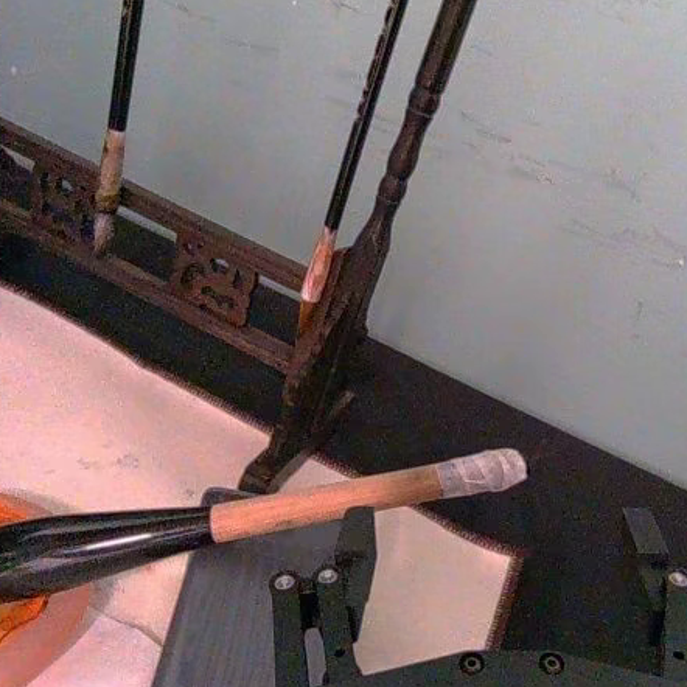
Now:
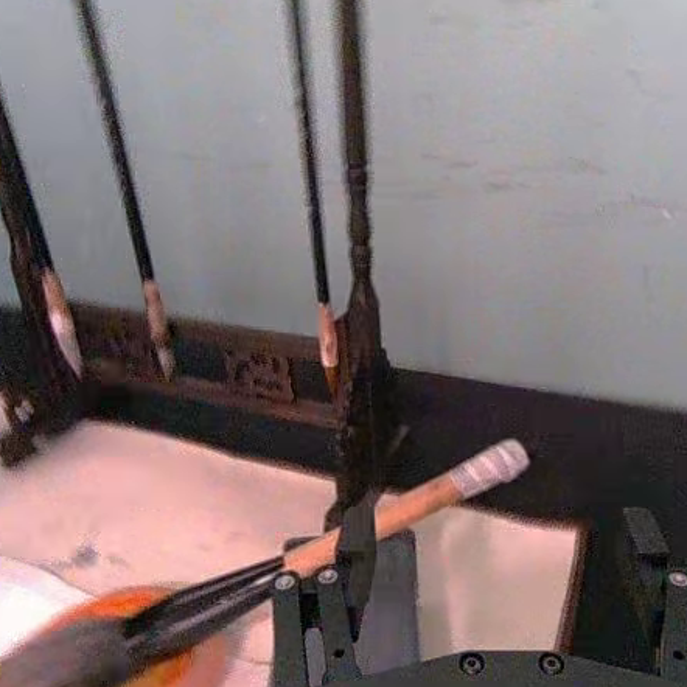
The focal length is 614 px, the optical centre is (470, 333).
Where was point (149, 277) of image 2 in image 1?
[121, 125]
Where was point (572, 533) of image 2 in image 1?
[506, 557]
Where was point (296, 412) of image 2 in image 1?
[243, 340]
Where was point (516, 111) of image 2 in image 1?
[574, 102]
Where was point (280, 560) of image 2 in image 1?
[200, 512]
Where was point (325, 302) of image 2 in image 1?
[332, 228]
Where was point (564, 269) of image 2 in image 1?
[560, 281]
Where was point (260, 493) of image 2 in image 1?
[167, 417]
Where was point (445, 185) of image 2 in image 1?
[469, 151]
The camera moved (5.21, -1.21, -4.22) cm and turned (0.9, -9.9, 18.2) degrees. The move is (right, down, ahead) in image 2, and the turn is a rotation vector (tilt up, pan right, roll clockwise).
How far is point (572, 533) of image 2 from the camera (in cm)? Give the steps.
Same point in image 1: (506, 557)
Lens distortion: small
Corrected for the turn = (506, 557) rotated by (-0.9, 9.9, -18.2) degrees = (687, 535)
Parallax in x = 687 - 572 = 115 px
Pixels from centre = 687 - 470 = 217 px
Depth = (focal length * move right - pixels from centre * move ahead) / parallax = (614 * 5.21 - 217 * (-4.22)) / 115 = (3198.94 - (-915.74)) / 115 = 4114.68 / 115 = 35.8 cm
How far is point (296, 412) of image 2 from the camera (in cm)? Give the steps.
Same point in image 1: (243, 340)
Lens distortion: small
Corrected for the turn = (243, 340) rotated by (-0.9, 9.9, -18.2) degrees = (370, 400)
Parallax in x = 370 - 296 = 74 px
Pixels from centre = 370 - 470 = -100 px
Depth = (focal length * move right - pixels from centre * move ahead) / parallax = (614 * 5.21 - (-100) * (-4.22)) / 74 = (3198.94 - 422) / 74 = 2776.94 / 74 = 37.5 cm
